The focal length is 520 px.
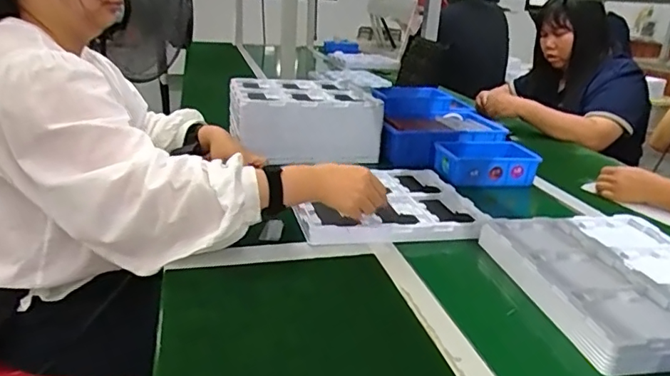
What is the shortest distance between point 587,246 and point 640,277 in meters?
0.090

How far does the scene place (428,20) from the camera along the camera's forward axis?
1637mm

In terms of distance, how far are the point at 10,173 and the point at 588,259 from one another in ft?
2.700

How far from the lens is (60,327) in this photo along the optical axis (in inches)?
31.63

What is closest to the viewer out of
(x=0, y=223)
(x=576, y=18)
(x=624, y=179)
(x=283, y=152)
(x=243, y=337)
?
(x=243, y=337)

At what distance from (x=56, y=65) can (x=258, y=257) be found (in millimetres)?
400

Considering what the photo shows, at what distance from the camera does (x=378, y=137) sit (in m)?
1.209

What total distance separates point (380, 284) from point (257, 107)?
0.560 m

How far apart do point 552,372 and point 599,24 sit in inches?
48.87

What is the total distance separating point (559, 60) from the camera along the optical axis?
1609 mm

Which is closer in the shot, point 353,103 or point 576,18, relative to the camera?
point 353,103

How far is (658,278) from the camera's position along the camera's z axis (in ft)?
2.256

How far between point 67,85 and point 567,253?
0.741 meters

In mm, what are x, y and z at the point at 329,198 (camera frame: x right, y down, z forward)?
(-8, 15, 748)

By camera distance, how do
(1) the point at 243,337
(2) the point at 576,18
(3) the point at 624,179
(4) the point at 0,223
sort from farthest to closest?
1. (2) the point at 576,18
2. (3) the point at 624,179
3. (4) the point at 0,223
4. (1) the point at 243,337

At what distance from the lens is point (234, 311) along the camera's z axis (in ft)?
2.002

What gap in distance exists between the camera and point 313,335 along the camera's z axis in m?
0.571

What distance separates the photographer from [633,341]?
1.782 ft

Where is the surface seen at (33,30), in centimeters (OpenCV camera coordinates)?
(-50.9, -26.5, 88.5)

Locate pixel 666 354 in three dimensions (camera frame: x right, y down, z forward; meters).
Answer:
(0.352, 0.177, 0.556)

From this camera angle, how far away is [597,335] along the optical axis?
0.562 m

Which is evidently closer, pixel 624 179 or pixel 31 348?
pixel 31 348
